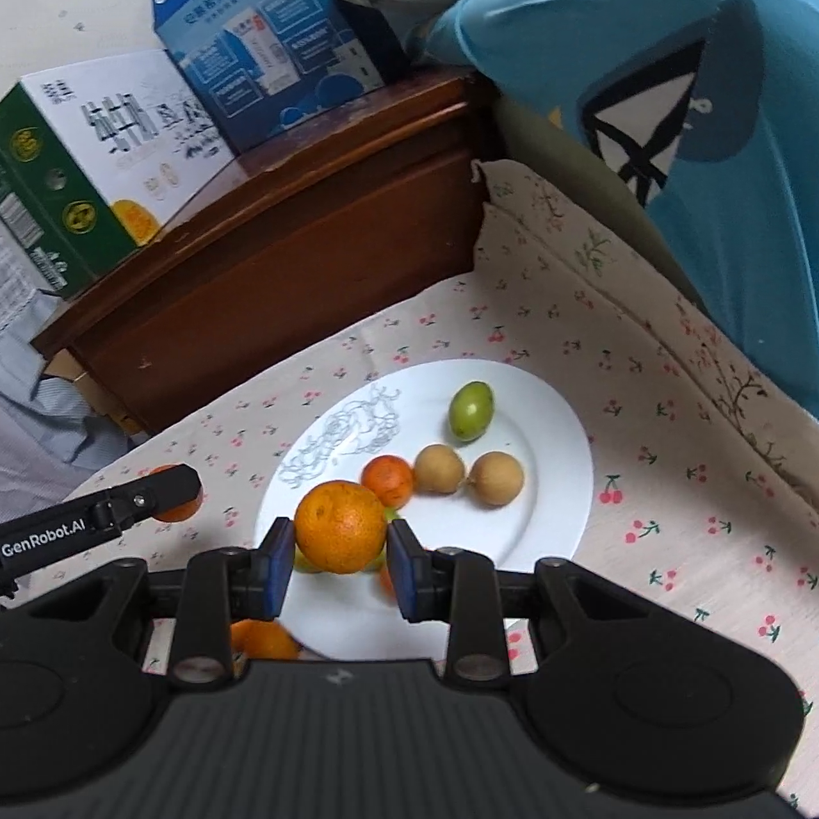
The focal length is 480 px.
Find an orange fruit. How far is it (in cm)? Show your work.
Location: (339, 519)
Edges: (340, 480), (340, 573)
Apparent size = 573 − 480 = 93 px
Actual size ≈ 3.0 cm
Depth = focal length × actual size ÷ apparent size = 480 × 3.0 ÷ 93 = 15.5 cm
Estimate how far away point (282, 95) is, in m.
0.484
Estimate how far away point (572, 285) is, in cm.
27.0
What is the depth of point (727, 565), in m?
0.152
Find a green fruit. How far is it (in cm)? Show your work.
Location: (470, 412)
Edges: (471, 382), (471, 440)
Apparent size = 440 − 382 = 58 px
Actual size ≈ 3.4 cm
Depth = focal length × actual size ÷ apparent size = 480 × 3.4 ÷ 58 = 28.1 cm
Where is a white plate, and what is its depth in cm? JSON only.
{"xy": [342, 618], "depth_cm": 23.4}
